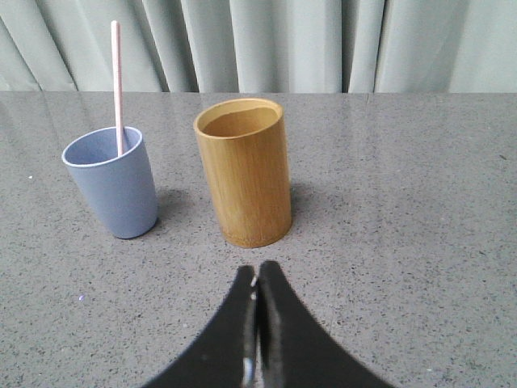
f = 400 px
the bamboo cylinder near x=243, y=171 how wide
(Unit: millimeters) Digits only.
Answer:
76
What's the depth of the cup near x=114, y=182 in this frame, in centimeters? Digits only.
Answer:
38
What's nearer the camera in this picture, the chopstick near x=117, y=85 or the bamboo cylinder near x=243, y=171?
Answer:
bamboo cylinder
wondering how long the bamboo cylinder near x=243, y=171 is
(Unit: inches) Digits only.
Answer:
6
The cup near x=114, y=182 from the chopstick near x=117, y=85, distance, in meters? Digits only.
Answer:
0.10
